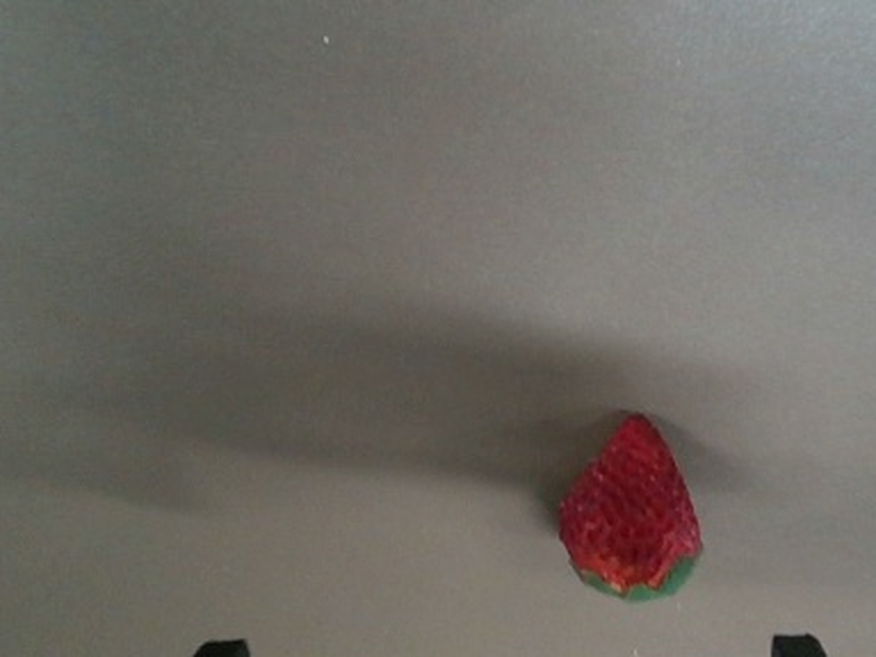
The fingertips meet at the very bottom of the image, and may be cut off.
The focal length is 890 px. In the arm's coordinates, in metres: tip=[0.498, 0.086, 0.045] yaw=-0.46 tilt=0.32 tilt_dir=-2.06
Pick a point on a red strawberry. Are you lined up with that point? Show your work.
Red strawberry: pixel (628, 523)
Going straight down, the gripper lands at: (525, 489)
Gap right in the image ~ 0.023 m
Gap up in the image ~ 0.008 m, after correcting for the viewing angle (in raw pixels, the point is below the landing spot)
Image right, in the arm's axes = (cos(yaw), sin(yaw)) = (cos(-0.46), sin(-0.46)) = (0.896, -0.444)
Image up, in the arm's axes = (-sin(yaw), cos(yaw)) = (0.444, 0.896)
Move = gap right * image right + gap up * image up = 0.023 * (0.896, -0.444) + 0.008 * (0.444, 0.896) = (0.024, -0.003) m
Target = tip + move = (0.498, 0.086) + (0.024, -0.003) = (0.522, 0.083) m
Distance to move = sqrt(0.024**2 + (-0.003)**2) = 0.024 m
Lined up (within 0.02 m)? 0.024 >= 0.02, so no
